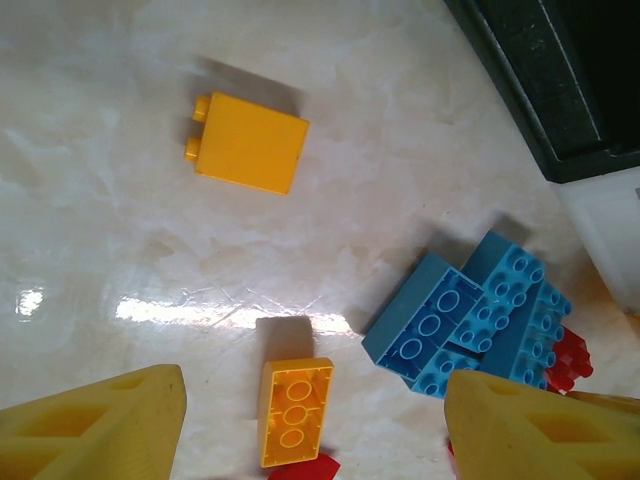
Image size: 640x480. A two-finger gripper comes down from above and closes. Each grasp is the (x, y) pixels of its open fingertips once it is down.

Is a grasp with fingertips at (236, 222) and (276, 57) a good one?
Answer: Yes

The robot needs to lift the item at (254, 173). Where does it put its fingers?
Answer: [[226, 203], [262, 74]]

